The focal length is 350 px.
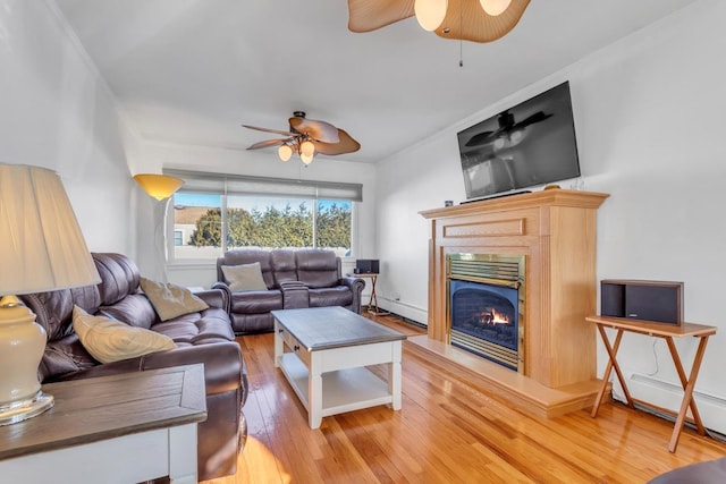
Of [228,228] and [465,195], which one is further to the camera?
[228,228]

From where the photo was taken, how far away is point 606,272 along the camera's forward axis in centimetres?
248

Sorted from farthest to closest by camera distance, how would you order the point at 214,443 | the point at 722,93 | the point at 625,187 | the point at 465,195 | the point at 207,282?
1. the point at 207,282
2. the point at 465,195
3. the point at 625,187
4. the point at 722,93
5. the point at 214,443

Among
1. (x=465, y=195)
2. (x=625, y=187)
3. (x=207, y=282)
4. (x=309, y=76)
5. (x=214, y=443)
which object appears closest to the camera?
(x=214, y=443)

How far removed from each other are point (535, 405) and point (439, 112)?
277 centimetres

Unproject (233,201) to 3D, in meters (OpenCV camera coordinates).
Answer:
(-1.91, -0.60, 5.16)

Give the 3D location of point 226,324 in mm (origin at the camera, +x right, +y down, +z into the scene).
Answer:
(-1093, 662, 2799)

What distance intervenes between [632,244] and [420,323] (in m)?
2.73

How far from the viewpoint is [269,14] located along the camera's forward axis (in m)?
2.07

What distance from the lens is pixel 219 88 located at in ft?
9.99

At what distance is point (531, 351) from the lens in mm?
2568

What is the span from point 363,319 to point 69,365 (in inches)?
72.8

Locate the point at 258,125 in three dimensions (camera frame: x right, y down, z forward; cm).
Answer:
(-119, -132, 396)

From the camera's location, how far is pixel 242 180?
5.12 meters

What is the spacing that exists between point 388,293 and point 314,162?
234cm

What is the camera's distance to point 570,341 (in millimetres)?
2457

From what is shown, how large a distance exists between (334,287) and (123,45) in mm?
3519

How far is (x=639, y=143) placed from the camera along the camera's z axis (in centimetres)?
230

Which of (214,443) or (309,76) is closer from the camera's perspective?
(214,443)

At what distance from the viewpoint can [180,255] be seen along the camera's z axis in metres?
4.89

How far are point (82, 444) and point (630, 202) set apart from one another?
9.80 feet

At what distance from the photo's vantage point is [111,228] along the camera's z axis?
3.22 m

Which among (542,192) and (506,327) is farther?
(506,327)
